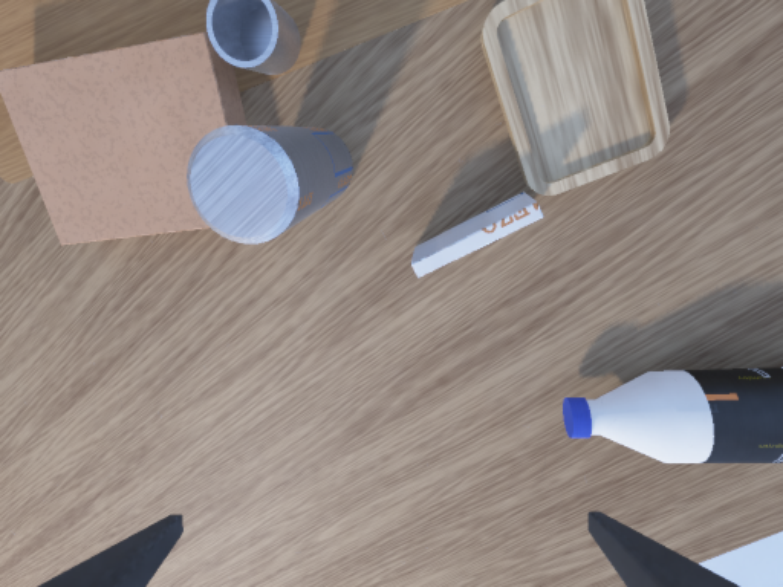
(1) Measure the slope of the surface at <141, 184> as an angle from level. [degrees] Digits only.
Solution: 0
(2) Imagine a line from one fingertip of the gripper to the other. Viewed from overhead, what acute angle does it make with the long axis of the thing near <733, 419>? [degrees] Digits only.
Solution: 6
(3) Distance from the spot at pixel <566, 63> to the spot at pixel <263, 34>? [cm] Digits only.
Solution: 19.6
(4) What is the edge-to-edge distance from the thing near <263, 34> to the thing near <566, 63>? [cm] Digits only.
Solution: 11.9
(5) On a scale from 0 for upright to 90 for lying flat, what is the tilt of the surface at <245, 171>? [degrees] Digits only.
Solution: 90
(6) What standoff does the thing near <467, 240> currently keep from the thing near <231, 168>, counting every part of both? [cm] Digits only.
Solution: 6.7
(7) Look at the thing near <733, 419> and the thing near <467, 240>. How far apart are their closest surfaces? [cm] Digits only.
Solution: 14.2
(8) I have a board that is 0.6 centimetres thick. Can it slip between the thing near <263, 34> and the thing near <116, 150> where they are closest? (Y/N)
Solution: Y
